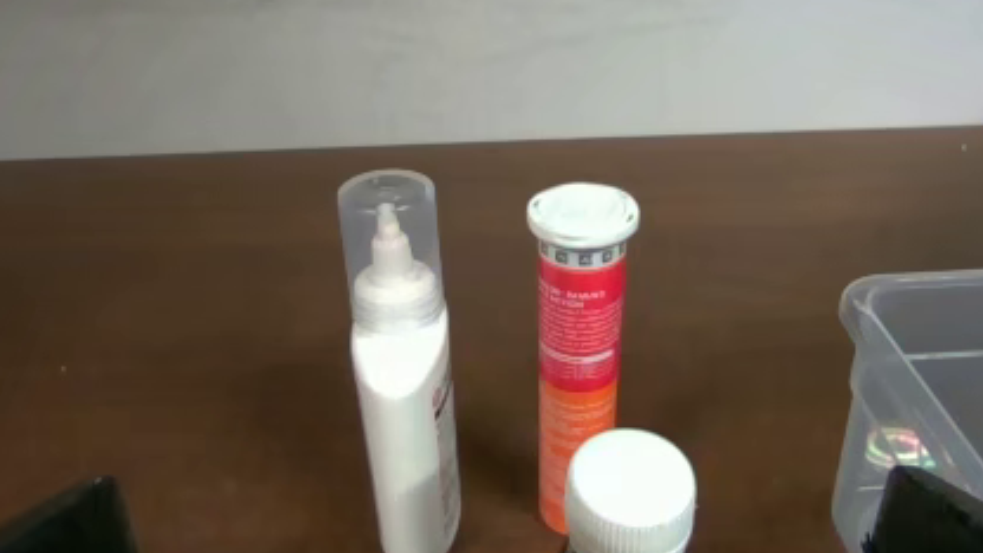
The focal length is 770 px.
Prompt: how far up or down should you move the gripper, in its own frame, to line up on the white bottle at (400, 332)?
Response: 6.1 cm down

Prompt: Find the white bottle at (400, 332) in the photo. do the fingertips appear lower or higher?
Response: lower

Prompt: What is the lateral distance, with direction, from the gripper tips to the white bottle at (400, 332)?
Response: 3.4 cm to the left

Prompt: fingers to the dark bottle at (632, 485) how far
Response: 8.8 cm

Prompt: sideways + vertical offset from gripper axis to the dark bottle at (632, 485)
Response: 2.9 cm to the right and 5.5 cm down

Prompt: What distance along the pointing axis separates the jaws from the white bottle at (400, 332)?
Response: 13.5 cm

